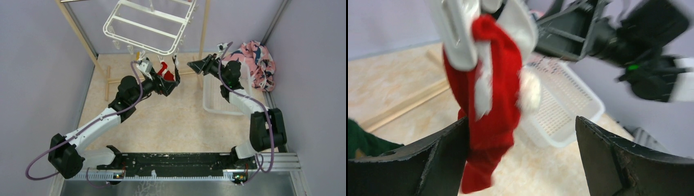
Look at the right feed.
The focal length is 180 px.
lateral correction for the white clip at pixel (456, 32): 3.2cm to the left
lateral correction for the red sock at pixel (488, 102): 1.7cm to the left
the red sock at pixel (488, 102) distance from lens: 8.7cm
